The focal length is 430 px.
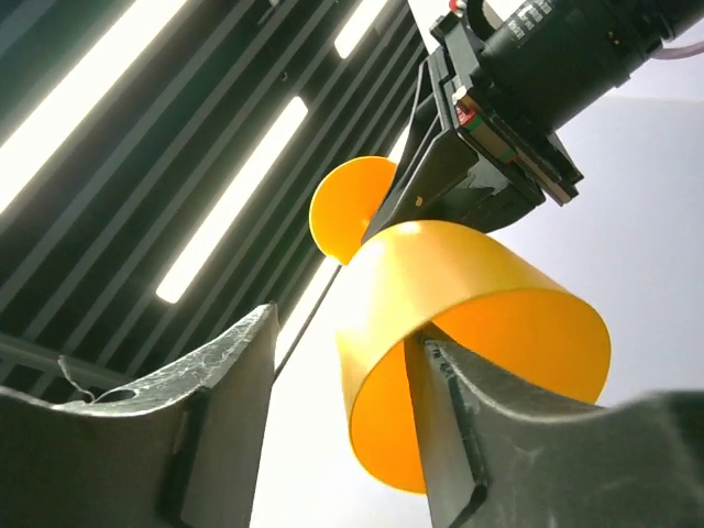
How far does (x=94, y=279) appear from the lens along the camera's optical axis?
1.647 m

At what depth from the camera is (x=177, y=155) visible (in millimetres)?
1790

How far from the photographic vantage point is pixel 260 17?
1952 mm

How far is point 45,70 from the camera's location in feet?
4.441

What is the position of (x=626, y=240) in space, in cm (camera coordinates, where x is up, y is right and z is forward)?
(4.0, 42.5, 64.2)

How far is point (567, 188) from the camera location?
201mm

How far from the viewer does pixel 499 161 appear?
190 mm

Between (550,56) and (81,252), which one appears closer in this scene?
(550,56)

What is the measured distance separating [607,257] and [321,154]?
1.967m

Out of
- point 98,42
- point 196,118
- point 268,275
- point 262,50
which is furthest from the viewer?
point 268,275

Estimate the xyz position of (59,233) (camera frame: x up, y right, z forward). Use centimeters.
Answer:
(11.4, -97.7, 146.9)

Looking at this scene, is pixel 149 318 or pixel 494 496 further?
pixel 149 318

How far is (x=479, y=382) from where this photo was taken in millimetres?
87

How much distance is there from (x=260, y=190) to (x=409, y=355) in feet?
7.017

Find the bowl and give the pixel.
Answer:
(483, 318)

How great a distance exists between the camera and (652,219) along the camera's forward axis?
641mm

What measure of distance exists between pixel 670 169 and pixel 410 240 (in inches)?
28.24

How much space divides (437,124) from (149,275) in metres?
1.838
